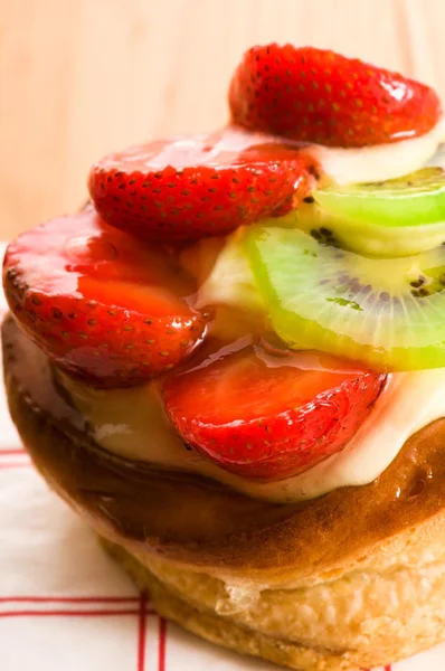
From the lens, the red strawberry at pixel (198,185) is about 7.4 inches away.
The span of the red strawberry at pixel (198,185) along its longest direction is 1.2 inches.
